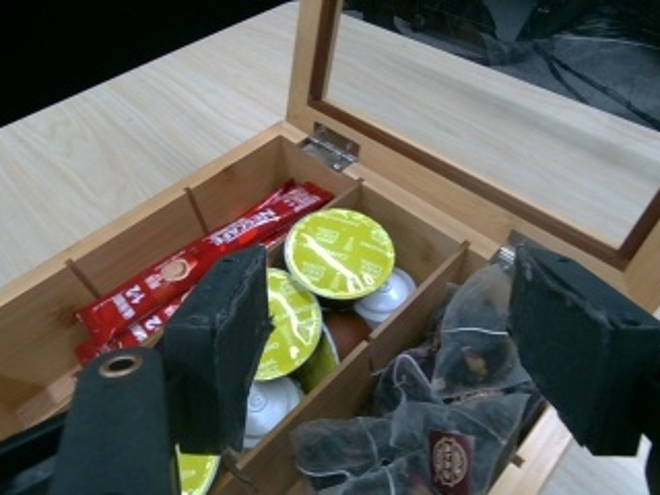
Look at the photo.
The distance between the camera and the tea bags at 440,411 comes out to 7 inches.
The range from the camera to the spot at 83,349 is 10 inches.
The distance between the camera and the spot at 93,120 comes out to 18 inches.
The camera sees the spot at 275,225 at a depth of 10 inches.
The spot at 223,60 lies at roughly 20 inches from the camera.
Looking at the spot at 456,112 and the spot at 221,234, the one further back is the spot at 456,112.
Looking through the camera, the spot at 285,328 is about 8 inches away.
